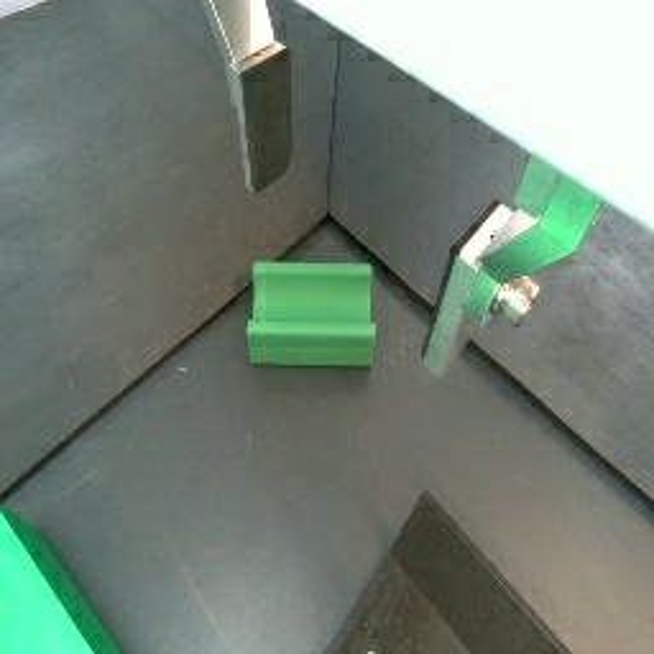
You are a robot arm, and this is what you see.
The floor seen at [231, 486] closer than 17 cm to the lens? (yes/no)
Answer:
no
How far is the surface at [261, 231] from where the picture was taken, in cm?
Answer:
roughly 37.1 cm
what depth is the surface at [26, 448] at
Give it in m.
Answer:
roughly 0.283 m
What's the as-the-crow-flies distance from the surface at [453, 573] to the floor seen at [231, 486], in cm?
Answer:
roughly 15.3 cm
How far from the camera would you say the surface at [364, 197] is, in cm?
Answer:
roughly 38.7 cm
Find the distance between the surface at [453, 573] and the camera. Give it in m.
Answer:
roughly 0.238 m
